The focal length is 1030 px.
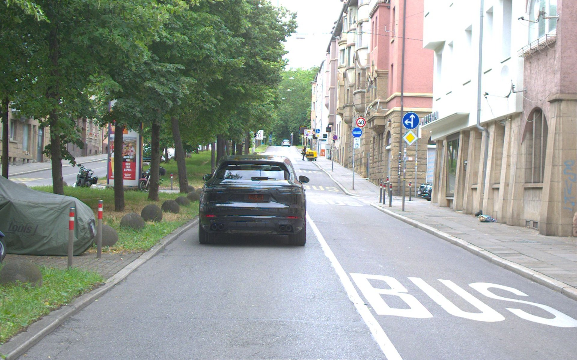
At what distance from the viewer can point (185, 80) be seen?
22.8 metres

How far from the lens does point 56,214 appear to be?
15.6 metres

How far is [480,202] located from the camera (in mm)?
33375

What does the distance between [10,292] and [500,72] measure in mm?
21748

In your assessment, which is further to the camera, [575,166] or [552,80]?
[552,80]

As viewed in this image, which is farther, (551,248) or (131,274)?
(551,248)

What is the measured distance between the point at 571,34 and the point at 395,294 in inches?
511

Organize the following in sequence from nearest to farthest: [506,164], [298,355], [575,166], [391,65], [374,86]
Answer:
[298,355] → [575,166] → [506,164] → [391,65] → [374,86]

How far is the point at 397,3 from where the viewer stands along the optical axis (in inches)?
2393

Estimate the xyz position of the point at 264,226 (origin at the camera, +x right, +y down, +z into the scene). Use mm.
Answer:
(-382, 874, 17843)

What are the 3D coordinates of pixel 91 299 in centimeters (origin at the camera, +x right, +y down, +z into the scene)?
(-205, 129, 1086)

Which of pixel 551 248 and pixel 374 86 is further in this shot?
pixel 374 86

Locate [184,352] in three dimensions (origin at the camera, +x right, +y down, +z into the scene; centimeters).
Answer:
(-82, 141, 830)

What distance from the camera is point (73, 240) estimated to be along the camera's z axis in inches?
615

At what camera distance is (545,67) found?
25.8 meters

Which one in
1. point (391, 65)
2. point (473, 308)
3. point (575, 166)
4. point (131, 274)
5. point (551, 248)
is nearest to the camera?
point (473, 308)

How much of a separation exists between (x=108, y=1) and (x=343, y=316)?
762 cm

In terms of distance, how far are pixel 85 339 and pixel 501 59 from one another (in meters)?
24.2

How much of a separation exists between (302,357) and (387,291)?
4.78 meters

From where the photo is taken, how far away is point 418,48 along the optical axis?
56.2 metres

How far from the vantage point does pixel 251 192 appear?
58.4ft

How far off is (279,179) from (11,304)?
9.26 metres

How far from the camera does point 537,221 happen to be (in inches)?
1038
